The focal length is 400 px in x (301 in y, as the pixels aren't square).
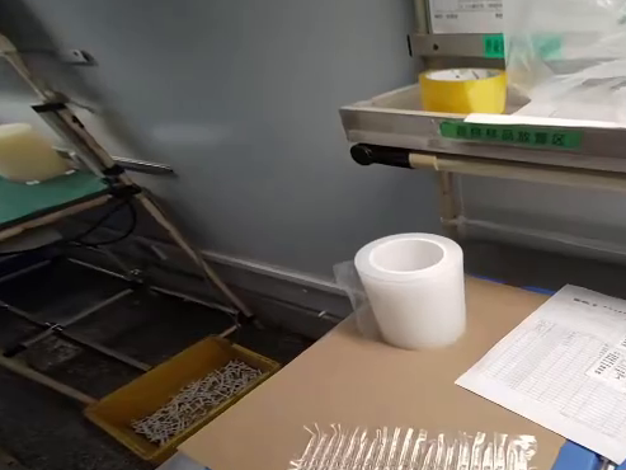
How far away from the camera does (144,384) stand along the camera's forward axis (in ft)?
5.231

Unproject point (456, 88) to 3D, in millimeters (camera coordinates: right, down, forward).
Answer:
(150, -199, 452)

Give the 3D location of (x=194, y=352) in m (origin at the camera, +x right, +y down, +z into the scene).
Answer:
(-0.442, 0.599, 1.685)

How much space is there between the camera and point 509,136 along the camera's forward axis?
0.384 metres

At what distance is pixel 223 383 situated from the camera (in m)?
1.648

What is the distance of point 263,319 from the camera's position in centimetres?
183.8

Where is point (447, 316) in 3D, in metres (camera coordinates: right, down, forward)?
(0.156, 0.124, 0.461)

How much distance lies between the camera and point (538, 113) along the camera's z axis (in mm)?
455

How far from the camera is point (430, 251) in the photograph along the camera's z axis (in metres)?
0.445

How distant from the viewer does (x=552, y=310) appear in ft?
1.594

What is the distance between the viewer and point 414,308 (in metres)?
0.456

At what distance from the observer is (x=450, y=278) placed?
0.435 m
